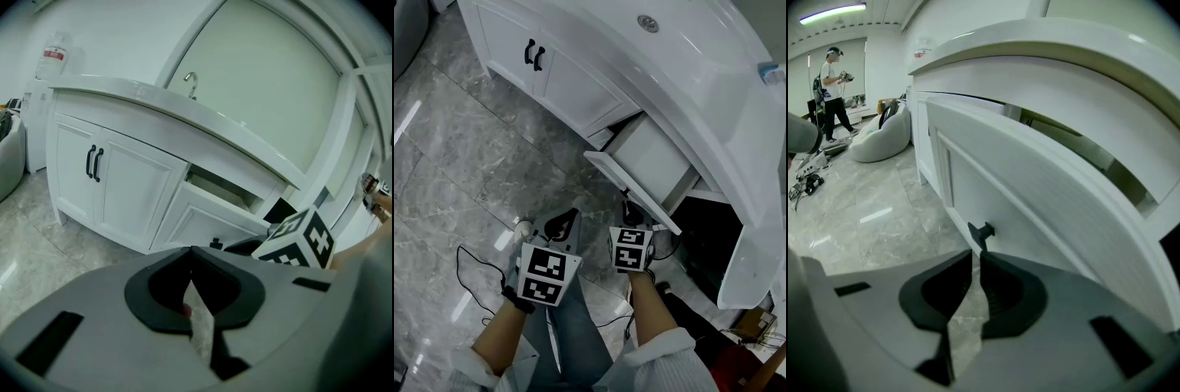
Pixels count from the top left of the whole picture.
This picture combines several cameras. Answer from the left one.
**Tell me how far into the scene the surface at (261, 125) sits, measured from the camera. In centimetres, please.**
78 centimetres

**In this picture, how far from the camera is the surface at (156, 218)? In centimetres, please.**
41 centimetres

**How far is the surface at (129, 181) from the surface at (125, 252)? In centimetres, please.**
50 centimetres

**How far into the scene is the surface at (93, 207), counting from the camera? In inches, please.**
15 inches

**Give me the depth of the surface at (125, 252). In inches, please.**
23 inches

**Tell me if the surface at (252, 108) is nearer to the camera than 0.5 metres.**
no

